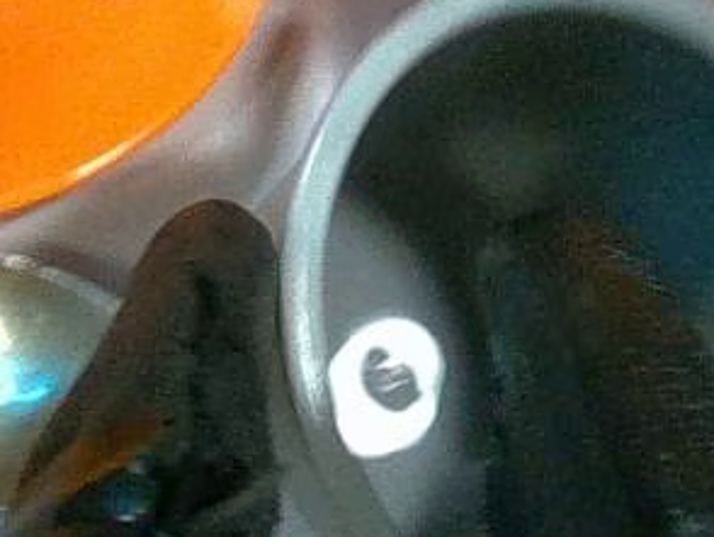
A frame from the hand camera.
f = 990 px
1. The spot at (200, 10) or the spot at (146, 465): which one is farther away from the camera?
The spot at (200, 10)
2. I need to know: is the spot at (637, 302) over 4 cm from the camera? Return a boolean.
True
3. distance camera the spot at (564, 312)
7.8 cm
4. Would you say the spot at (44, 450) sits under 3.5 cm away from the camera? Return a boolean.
False
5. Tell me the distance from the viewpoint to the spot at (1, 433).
13.4 cm
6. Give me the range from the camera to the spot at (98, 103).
15.5 cm
